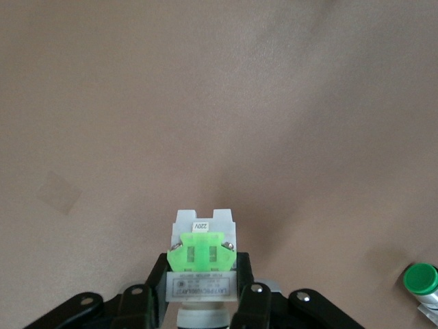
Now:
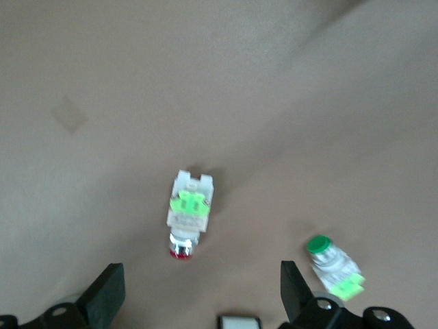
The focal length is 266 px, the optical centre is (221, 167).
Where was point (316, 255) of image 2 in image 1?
[428, 296]
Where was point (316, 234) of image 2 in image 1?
[411, 264]
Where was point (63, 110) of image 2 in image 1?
[51, 189]
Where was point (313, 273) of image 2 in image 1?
[428, 322]
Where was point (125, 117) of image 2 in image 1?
[123, 177]
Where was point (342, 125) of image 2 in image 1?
[399, 110]
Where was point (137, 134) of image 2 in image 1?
[143, 194]
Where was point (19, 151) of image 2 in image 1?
[11, 252]
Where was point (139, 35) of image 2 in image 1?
[117, 78]
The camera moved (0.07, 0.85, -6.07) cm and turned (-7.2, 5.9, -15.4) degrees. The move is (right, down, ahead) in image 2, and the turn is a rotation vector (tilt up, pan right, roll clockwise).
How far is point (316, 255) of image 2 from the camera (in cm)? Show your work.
Same point in image 1: (428, 296)
Lens distortion: small
With the camera's turn undone = (428, 296) rotated by (7.2, -5.9, 15.4) degrees = (346, 291)
Parallax in y = 291 - 255 = 36 px
Pixels from centre = 291 - 167 = 124 px
Depth = (focal length × move down - pixels from centre × move ahead) / parallax = (266 × 0.85 - 124 × (-6.07)) / 36 = (226.1 - (-752.68)) / 36 = 978.78 / 36 = 27.2 cm
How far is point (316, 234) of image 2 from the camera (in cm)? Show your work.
Same point in image 1: (411, 264)
Lens distortion: small
With the camera's turn undone = (411, 264) rotated by (7.2, -5.9, 15.4) degrees = (341, 262)
Parallax in y = 262 - 234 = 28 px
Pixels from centre = 262 - 167 = 95 px
Depth = (focal length × move down - pixels from centre × move ahead) / parallax = (266 × 0.85 - 95 × (-6.07)) / 28 = (226.1 - (-576.65)) / 28 = 802.75 / 28 = 28.7 cm
